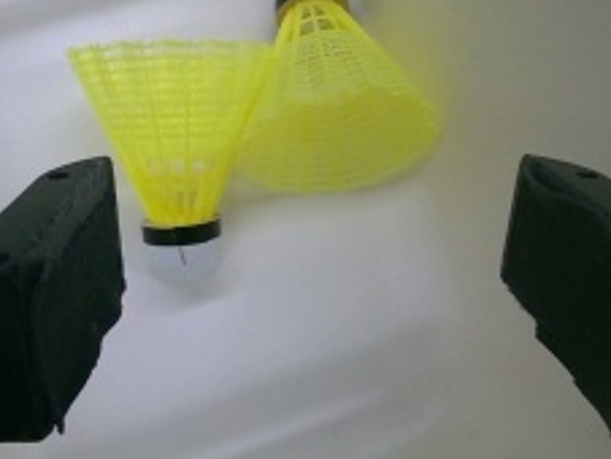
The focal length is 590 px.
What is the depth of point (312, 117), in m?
0.195
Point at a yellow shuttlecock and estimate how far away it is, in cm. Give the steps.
Location: (347, 125)
Edges: (272, 77), (438, 116)
Size in the image = √((438 - 272)² + (116 - 77)²) = 171 px
Real size ≈ 5.7 cm
Distance = focal length × real size / size in the image = 590 × 5.7 / 171 = 19.7 cm
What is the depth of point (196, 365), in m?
0.211
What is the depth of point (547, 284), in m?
0.097
